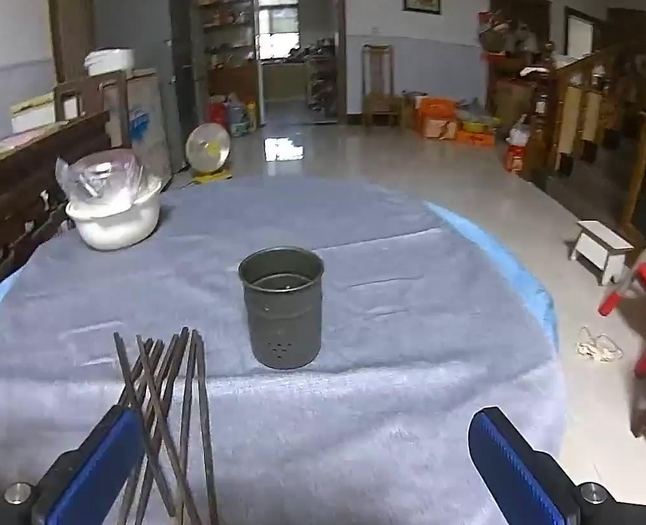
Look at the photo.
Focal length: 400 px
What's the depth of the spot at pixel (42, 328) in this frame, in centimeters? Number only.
40.0
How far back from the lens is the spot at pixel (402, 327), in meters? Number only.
0.473
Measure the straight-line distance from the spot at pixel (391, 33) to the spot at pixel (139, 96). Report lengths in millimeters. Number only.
3145
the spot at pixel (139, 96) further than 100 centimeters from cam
Yes.
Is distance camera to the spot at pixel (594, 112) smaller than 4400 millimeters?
Yes.
